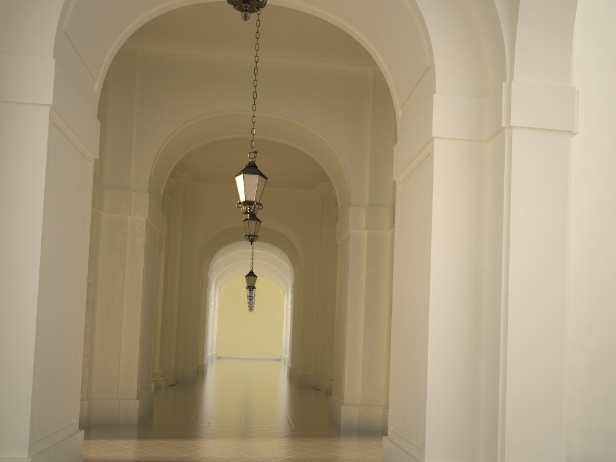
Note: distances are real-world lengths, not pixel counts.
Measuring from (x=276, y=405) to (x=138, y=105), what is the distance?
698 cm

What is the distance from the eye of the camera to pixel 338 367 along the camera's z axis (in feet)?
33.0

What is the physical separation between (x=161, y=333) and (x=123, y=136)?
25.4 ft

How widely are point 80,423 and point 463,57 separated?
24.7ft

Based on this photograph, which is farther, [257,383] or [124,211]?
[257,383]

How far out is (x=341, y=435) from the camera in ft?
27.9

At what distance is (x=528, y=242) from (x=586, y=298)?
8.31 feet

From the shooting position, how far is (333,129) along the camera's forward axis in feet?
33.4

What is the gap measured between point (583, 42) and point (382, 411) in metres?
6.20

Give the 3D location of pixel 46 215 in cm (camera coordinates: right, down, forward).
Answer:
(-239, -13, 501)

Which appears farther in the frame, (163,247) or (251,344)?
(251,344)

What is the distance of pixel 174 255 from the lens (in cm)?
1687

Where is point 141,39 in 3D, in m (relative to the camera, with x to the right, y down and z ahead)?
(-2.85, -3.24, 9.87)

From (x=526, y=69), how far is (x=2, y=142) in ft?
15.8

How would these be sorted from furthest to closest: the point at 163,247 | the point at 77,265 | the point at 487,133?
the point at 163,247
the point at 77,265
the point at 487,133

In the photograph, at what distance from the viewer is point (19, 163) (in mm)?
4994

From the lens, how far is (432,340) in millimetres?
5069

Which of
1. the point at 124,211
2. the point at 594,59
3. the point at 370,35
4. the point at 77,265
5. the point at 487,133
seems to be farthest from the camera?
the point at 124,211

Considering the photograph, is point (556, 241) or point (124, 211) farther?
point (124, 211)

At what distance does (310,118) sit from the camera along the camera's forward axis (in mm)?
10180

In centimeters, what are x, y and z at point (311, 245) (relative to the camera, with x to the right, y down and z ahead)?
(12, 51, 1840)

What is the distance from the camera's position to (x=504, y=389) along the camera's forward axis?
4.69 meters

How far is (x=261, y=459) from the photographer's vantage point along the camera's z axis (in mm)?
6501
